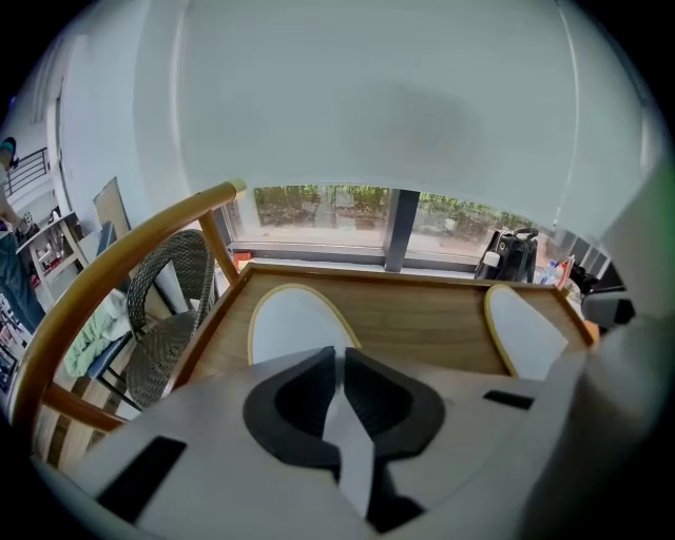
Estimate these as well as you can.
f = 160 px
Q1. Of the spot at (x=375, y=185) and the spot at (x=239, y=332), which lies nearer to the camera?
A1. spot at (x=239, y=332)

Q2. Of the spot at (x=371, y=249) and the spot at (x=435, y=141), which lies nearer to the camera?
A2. spot at (x=435, y=141)

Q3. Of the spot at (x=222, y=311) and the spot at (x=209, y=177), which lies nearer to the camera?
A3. spot at (x=222, y=311)

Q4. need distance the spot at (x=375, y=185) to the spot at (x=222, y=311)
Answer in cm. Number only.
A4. 52.2

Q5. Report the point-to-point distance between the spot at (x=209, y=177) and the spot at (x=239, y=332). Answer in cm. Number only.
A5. 68.1

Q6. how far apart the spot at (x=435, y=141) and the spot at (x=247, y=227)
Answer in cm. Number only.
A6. 102.5

